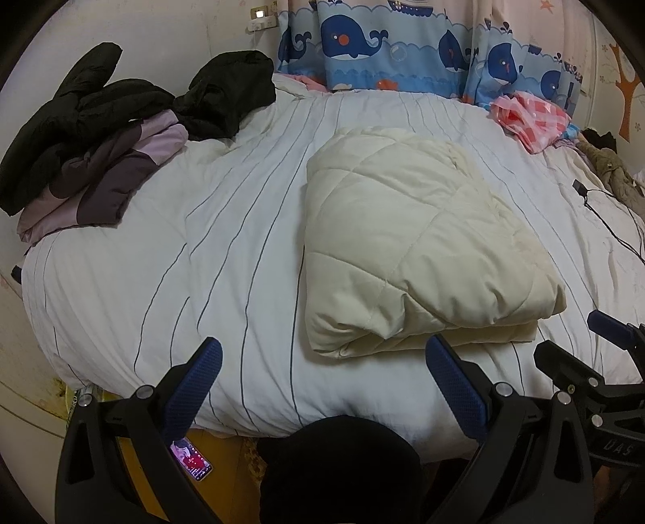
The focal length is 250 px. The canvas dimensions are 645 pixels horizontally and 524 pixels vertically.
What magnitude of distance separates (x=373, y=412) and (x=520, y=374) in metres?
0.164

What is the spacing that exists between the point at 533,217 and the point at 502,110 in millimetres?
652

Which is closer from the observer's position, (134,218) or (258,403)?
(258,403)

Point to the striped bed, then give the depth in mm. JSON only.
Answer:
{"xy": [226, 274], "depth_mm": 304}

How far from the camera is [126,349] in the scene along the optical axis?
23.3 centimetres

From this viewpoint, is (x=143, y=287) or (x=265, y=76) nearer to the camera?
(x=143, y=287)

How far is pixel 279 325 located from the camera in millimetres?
253

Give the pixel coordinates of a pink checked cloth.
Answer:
(532, 117)

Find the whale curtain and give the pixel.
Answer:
[355, 40]

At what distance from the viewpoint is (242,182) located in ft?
1.525

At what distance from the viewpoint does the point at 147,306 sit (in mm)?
269

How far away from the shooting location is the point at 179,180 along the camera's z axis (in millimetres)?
435

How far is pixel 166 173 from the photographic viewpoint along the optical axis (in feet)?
1.373

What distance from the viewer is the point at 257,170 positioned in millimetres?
492

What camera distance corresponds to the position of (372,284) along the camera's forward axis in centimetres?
16.8

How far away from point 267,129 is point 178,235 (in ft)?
1.816

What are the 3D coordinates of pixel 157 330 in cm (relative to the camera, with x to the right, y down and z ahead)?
(-20.3, 7.2, 25.3)

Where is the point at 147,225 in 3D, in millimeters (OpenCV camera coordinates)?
(-293, -77, 339)

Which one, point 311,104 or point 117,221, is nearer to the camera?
point 117,221

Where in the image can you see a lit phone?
[192,466]

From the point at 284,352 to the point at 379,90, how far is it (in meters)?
1.146
